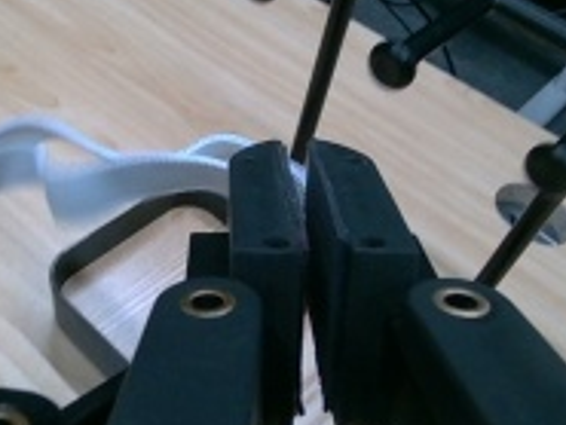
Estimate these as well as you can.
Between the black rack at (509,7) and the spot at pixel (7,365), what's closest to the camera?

Looks like the black rack at (509,7).

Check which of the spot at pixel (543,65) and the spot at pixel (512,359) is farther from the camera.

My answer is the spot at pixel (543,65).

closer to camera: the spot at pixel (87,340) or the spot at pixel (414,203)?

The spot at pixel (87,340), it seems.

